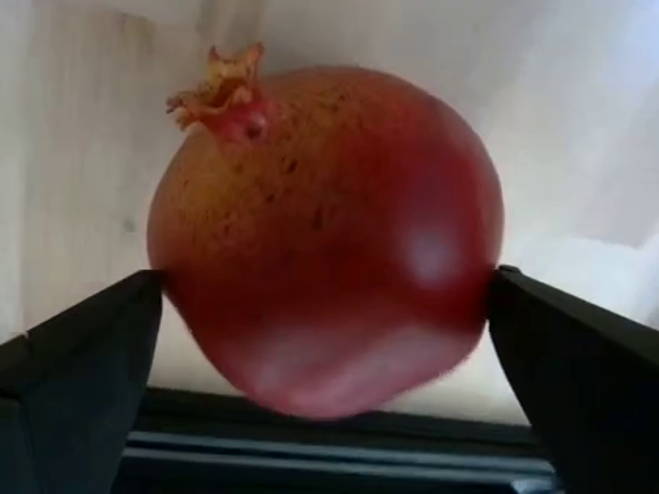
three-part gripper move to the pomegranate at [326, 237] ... 0.1 in left, then 0.8 in up, then 0.5 in back.
